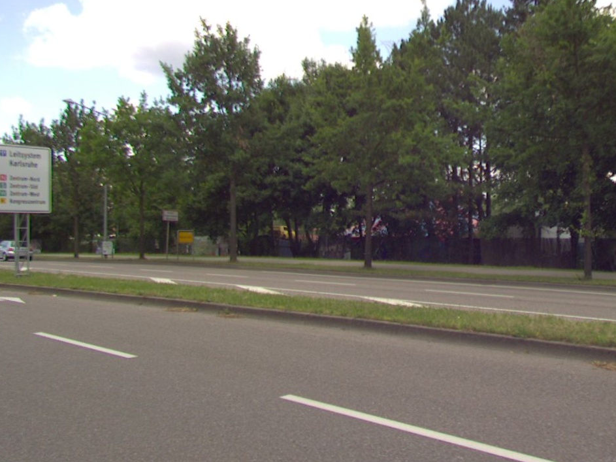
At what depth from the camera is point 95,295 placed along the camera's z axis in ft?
51.0

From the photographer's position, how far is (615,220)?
24.5 meters

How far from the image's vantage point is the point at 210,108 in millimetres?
33950

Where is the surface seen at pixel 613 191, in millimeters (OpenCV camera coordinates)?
(11907, -1502, 23990)

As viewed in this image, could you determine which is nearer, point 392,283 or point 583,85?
point 583,85

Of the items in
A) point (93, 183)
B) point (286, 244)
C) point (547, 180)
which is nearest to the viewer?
point (547, 180)

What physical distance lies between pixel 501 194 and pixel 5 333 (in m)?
24.4

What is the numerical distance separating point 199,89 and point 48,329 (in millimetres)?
26874

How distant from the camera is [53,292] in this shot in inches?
668

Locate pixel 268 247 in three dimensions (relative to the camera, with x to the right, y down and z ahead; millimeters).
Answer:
(-3099, 1343, 54960)

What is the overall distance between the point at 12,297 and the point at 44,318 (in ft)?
17.6

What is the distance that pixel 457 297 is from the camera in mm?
15962

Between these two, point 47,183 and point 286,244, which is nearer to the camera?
point 47,183

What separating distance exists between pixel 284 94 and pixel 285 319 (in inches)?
1548

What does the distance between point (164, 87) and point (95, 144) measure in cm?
681

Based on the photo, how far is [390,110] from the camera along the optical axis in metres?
23.8

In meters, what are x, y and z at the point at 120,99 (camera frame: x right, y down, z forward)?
(-11.12, -7.76, 41.86)

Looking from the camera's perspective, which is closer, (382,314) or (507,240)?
(382,314)

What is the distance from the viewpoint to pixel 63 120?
47.2 metres

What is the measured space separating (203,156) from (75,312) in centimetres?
2187

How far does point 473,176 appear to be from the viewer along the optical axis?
34.3 meters

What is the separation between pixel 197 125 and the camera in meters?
33.0

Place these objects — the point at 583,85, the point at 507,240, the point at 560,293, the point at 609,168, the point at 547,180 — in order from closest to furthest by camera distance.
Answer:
the point at 560,293 → the point at 583,85 → the point at 609,168 → the point at 547,180 → the point at 507,240
